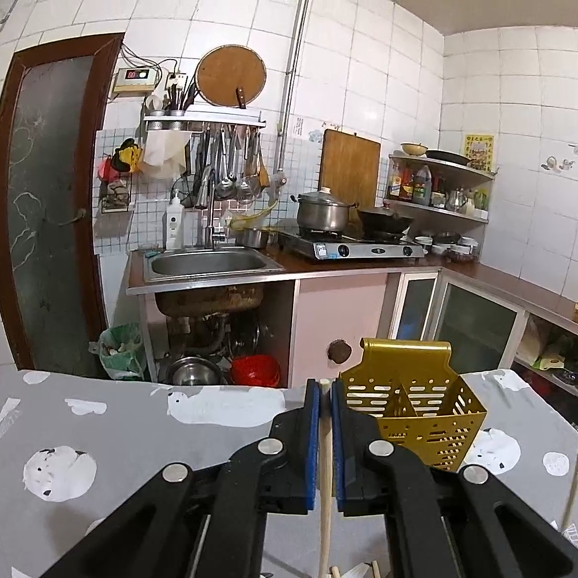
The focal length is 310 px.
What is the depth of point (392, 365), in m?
0.32
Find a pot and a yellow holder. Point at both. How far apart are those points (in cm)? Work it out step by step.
Pot: at (320, 212), depth ≈ 130.3 cm
Yellow holder: at (404, 383), depth ≈ 33.6 cm
Difference in the image plane ≈ 54.0 cm
Depth difference = 130.3 − 33.6 = 96.7 cm
Straight-line distance = √(difference in the image plane² + depth difference²) = √(54.0² + 96.7²) = 110.8 cm
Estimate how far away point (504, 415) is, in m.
0.45
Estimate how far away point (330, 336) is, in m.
1.43
